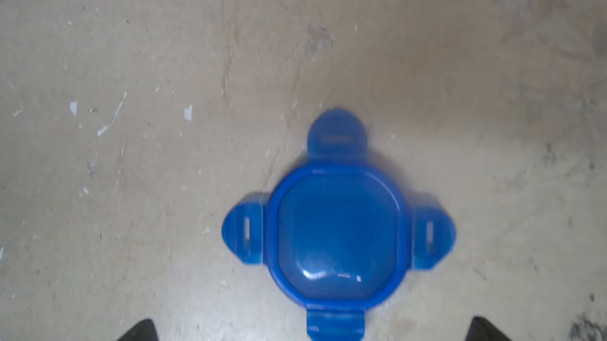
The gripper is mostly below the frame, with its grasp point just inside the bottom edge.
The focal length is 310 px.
Q: Distance of the blue clip lid at (337, 235) from the gripper fingertips?
a: 8.3 centimeters
b: 13.0 centimeters
c: 5.3 centimeters
A: a
